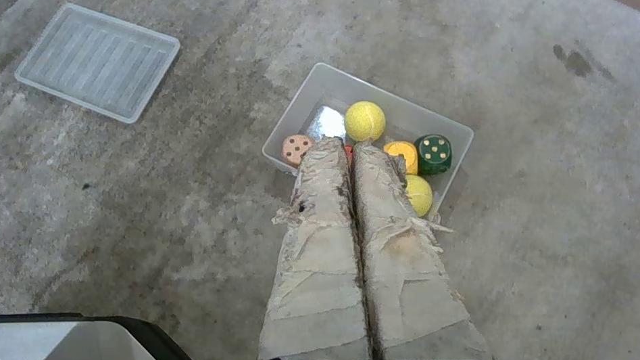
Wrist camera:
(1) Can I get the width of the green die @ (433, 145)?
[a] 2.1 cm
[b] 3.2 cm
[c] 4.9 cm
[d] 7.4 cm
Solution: c
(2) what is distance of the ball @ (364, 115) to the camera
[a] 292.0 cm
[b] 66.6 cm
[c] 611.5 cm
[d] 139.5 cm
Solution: b
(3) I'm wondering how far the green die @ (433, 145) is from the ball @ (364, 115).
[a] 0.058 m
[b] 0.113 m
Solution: b
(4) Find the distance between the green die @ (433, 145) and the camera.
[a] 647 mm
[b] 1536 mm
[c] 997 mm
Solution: a
